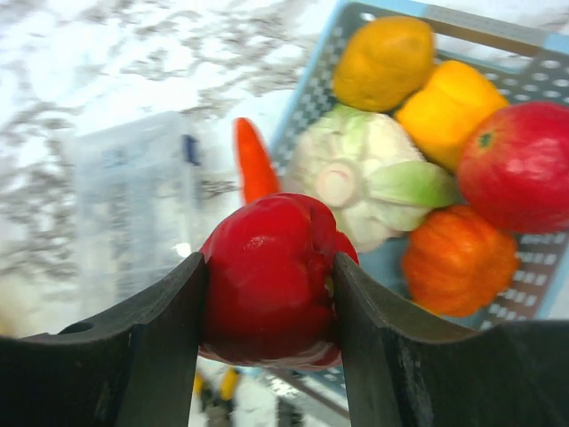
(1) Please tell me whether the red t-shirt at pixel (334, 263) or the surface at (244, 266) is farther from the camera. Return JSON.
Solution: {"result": null}
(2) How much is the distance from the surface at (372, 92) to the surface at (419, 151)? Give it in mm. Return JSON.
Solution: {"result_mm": 59}
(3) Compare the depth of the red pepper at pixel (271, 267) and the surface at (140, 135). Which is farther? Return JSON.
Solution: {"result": "surface at (140, 135)"}
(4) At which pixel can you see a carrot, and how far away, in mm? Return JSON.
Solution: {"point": [252, 160], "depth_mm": 229}
